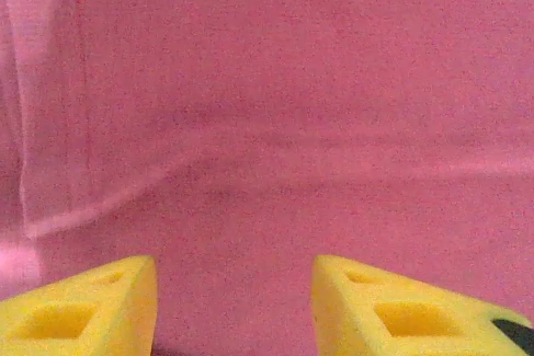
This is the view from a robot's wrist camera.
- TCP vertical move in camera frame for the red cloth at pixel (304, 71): up
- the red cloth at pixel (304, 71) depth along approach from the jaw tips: 5.1 centimetres
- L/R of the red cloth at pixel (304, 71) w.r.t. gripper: right
